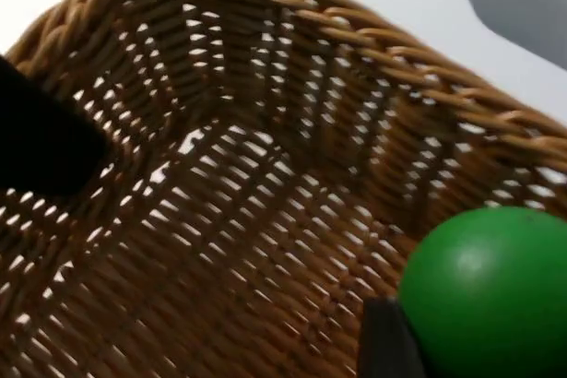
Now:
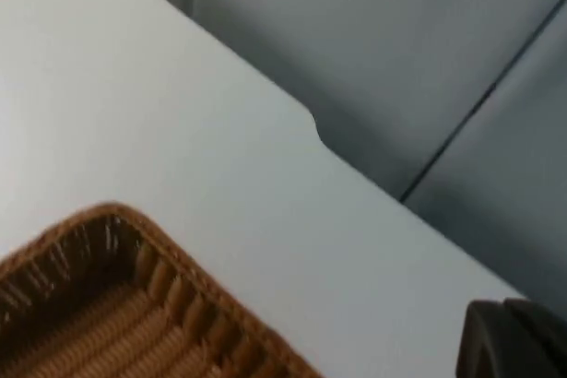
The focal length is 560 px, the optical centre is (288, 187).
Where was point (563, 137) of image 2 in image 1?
out of view
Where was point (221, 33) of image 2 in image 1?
out of view
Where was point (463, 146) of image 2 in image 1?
out of view
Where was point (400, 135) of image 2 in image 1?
out of view
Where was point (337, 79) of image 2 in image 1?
out of view
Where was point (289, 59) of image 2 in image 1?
out of view
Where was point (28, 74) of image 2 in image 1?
out of view
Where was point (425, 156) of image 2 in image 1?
out of view
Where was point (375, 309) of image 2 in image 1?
out of view
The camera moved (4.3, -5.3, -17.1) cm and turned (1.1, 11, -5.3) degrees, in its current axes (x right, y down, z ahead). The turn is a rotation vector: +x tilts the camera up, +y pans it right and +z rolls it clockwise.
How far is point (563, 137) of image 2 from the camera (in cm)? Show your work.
In image 1: out of view, so can't triangulate
Depth ≈ 50.2 cm
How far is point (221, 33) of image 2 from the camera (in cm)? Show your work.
In image 1: out of view, so can't triangulate
Depth ≈ 76.4 cm
